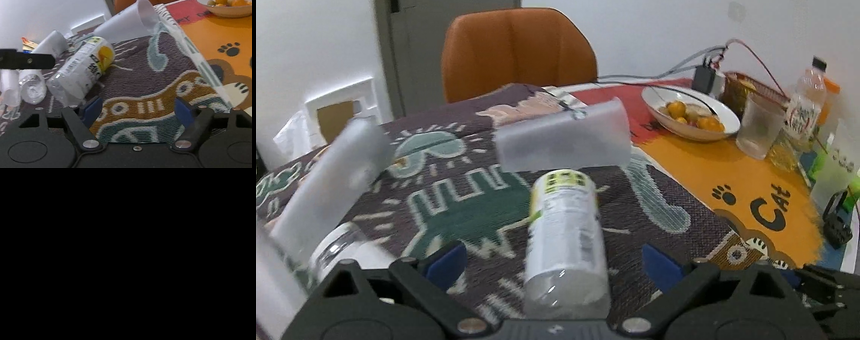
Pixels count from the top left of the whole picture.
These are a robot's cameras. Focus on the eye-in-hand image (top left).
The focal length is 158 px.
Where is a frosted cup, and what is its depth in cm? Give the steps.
Location: (127, 20)
Edges: (118, 13), (135, 38)
Span in the image = sqrt((135 - 118)**2 + (38 - 13)**2) = 30 px
Actual span ~ 6.7 cm
Distance = focal length * actual span / span in the image = 158 * 6.7 / 30 = 35.3 cm
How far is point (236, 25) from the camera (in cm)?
28.9
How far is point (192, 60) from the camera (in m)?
0.210
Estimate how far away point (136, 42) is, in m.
0.333
